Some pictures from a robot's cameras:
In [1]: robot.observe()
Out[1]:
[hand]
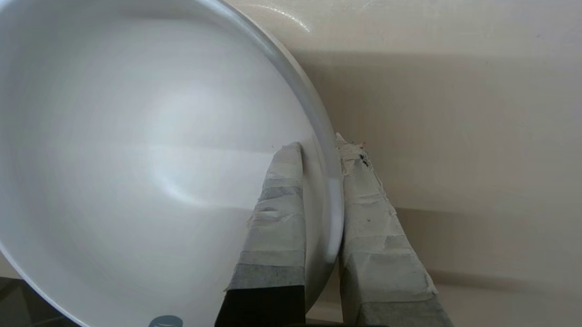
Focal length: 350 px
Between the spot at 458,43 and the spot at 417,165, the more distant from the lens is the spot at 417,165.
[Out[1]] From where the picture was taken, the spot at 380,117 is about 161 millimetres away.
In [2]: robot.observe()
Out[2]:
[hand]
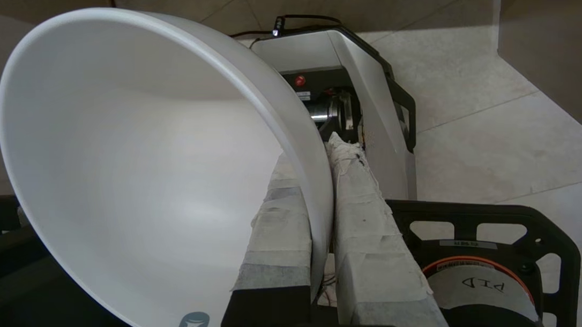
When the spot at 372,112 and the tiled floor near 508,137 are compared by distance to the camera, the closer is the spot at 372,112.
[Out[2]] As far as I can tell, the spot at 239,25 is 1222 millimetres from the camera.
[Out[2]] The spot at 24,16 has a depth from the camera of 1027 millimetres.
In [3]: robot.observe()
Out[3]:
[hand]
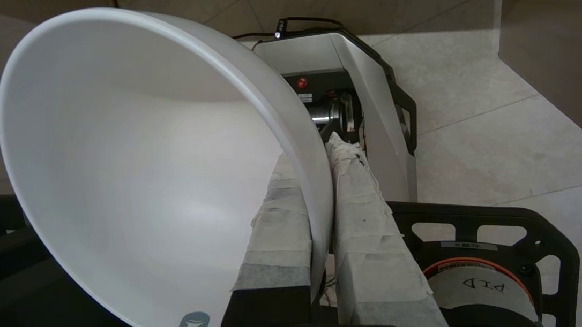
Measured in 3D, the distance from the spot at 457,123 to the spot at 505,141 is 159 millimetres.
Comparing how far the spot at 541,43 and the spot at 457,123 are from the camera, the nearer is the spot at 541,43.
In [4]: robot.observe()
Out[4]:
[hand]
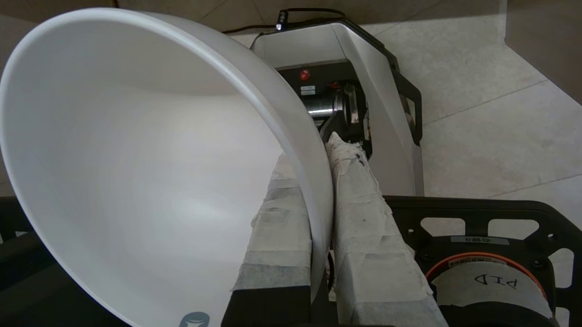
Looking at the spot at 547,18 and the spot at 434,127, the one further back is the spot at 434,127.
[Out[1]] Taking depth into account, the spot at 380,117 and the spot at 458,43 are 43 millimetres apart.
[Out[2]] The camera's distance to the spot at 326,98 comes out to 1047 millimetres.
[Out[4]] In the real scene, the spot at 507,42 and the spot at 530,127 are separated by 311 millimetres, point to point.
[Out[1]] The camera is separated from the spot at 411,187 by 170 millimetres.
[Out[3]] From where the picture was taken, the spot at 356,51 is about 910 millimetres away.
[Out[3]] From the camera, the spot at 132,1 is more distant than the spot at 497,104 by 227 millimetres.
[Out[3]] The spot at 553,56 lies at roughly 572 millimetres from the camera.
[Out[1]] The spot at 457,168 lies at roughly 168 millimetres from the camera.
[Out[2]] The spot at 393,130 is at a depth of 973 millimetres.
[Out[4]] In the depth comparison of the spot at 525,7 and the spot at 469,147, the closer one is the spot at 525,7.
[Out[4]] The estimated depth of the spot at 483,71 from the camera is 1057 millimetres.
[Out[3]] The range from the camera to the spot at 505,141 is 1121 millimetres.
